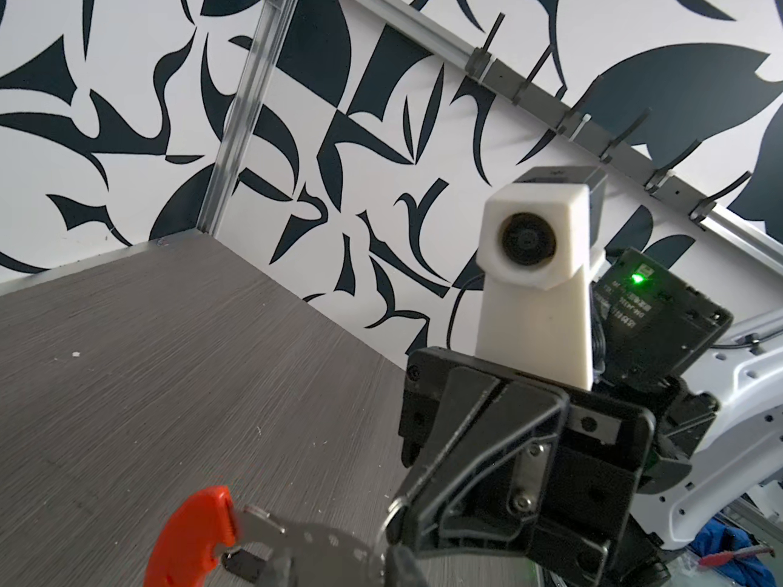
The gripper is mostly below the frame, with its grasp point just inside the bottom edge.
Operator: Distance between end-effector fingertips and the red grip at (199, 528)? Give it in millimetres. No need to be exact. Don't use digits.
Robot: Sixty-four millimetres.
